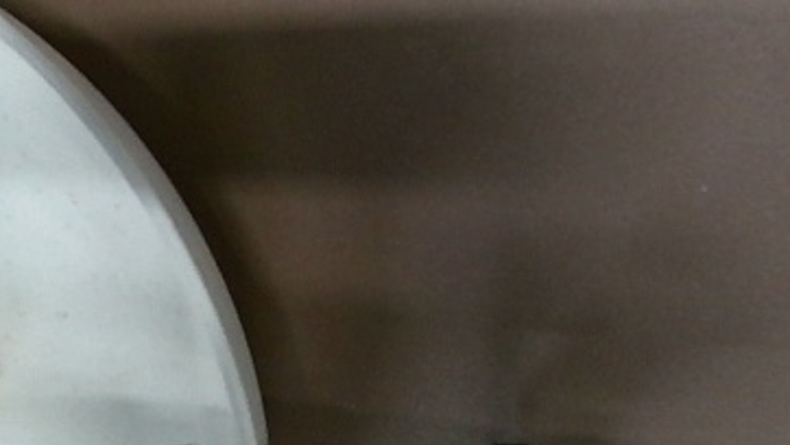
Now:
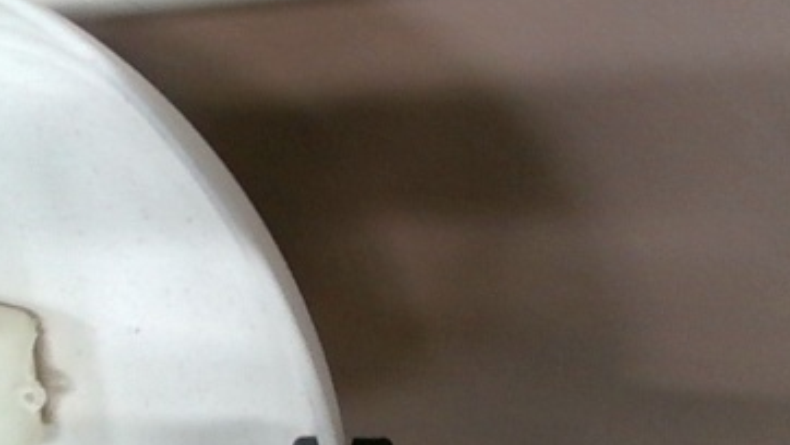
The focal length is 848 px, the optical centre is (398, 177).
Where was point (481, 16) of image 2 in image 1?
out of view
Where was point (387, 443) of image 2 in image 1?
on the gripper
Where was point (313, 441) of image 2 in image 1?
on the gripper
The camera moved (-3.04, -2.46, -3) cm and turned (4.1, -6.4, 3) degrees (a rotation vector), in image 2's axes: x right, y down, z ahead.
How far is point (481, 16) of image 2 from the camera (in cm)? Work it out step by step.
In image 1: out of view, so can't triangulate
Depth by eye ~ 17.8 cm
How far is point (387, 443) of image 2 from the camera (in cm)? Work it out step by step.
In image 1: it moves with the camera, so can't triangulate
Depth by eye ~ 15.6 cm
